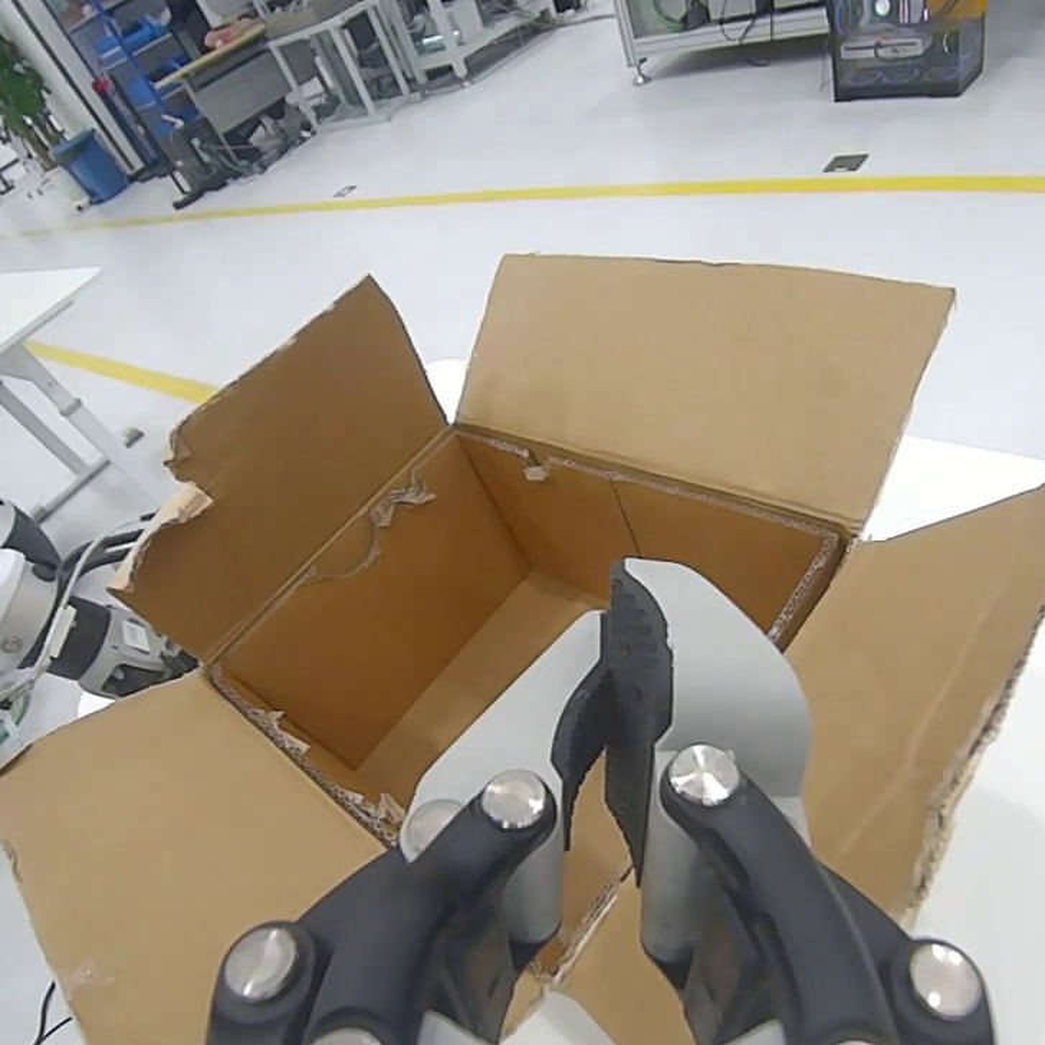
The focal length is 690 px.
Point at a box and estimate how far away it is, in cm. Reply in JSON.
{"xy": [903, 9], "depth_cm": 213.2}
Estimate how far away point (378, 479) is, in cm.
46.4
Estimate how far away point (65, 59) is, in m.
4.13
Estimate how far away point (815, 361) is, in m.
0.34
